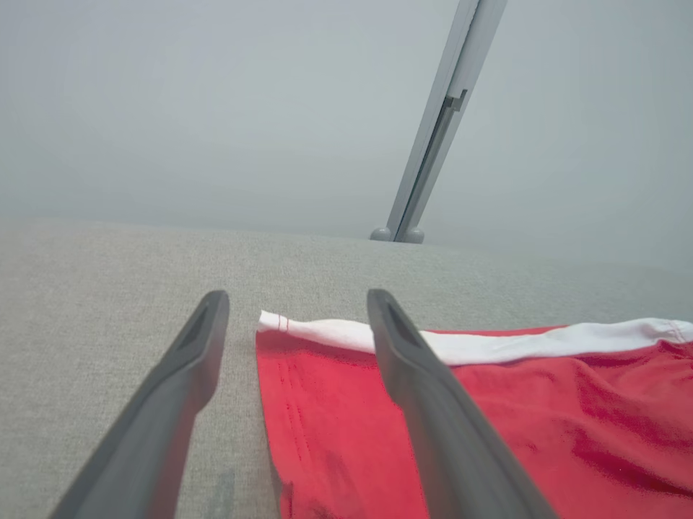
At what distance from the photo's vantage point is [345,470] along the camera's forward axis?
0.514ft

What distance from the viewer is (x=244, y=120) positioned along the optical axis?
0.547m

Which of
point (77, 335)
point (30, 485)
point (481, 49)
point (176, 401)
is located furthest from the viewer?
point (481, 49)

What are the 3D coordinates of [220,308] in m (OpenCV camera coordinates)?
(-0.034, 0.013, 0.092)

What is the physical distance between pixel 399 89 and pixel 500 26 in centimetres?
17.3

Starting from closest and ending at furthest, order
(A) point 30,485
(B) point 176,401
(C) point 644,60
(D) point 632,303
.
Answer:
(B) point 176,401, (A) point 30,485, (D) point 632,303, (C) point 644,60

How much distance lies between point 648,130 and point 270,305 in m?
0.834

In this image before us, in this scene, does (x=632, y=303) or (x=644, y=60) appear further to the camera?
(x=644, y=60)

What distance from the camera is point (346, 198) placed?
0.669 metres

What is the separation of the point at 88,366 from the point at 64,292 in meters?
0.078

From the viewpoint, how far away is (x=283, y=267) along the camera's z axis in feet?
1.027

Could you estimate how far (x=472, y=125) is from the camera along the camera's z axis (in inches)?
25.74

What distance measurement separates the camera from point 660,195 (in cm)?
82.8

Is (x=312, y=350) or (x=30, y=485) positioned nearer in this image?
(x=30, y=485)

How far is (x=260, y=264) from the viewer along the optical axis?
0.310 meters

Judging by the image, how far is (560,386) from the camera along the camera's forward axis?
0.221 m

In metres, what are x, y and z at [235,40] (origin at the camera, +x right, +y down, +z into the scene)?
(-0.153, -0.305, 0.488)

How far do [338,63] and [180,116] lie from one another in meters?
0.249

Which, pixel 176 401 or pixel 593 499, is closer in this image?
pixel 176 401

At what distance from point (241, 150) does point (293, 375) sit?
463 mm

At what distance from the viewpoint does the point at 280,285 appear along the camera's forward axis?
286mm

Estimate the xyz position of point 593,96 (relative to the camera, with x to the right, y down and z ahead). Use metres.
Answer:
(0.430, -0.284, 0.668)

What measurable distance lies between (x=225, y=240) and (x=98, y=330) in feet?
0.506
